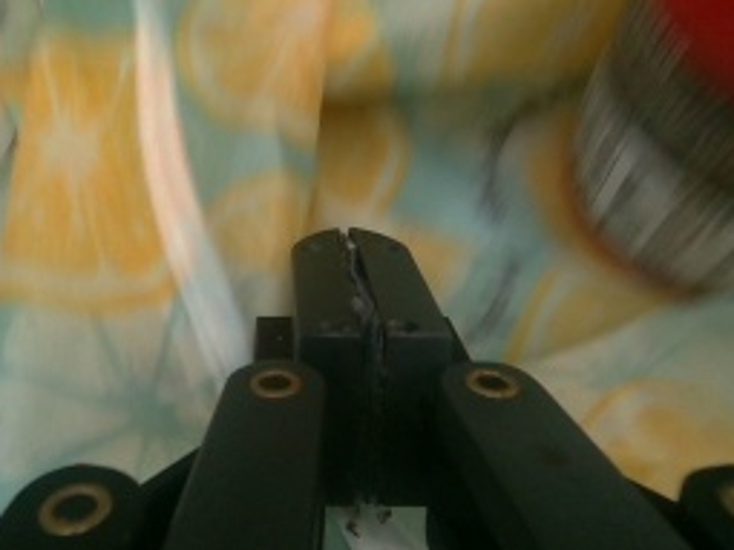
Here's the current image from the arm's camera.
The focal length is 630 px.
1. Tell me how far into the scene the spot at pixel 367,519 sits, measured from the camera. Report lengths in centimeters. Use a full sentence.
In camera coordinates, the spot at pixel 367,519 has a depth of 8.1 cm.
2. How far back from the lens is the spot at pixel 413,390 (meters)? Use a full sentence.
From the lens, the spot at pixel 413,390 is about 0.079 m away.
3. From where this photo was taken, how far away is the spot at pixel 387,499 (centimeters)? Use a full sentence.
In camera coordinates, the spot at pixel 387,499 has a depth of 8.1 cm.
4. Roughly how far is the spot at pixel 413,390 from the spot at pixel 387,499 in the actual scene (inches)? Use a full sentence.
A straight line from the spot at pixel 413,390 to the spot at pixel 387,499 would be 0.6 in long.
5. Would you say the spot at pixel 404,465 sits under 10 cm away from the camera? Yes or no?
yes
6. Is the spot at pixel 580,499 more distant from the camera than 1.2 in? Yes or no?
yes
